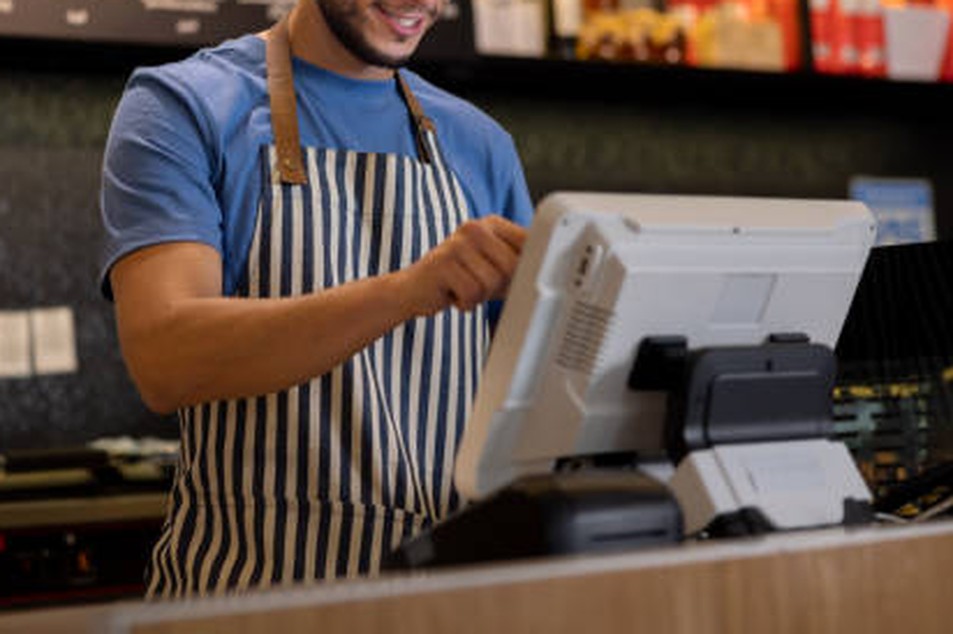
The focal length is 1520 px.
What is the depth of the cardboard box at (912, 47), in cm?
384.4
